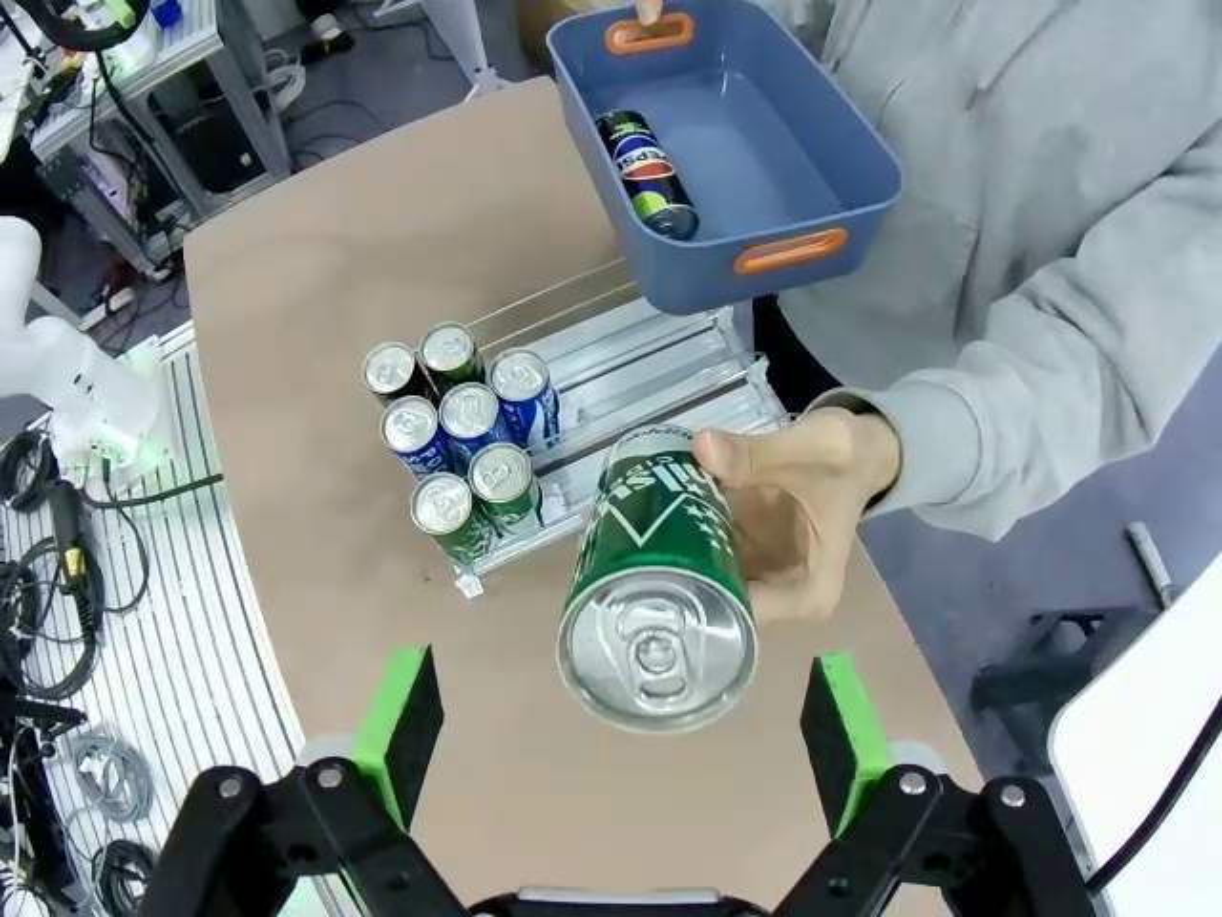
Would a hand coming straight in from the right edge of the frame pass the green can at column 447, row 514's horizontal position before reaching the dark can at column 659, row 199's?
No.
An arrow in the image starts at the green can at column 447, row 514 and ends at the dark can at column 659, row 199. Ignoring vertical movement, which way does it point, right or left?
Right.
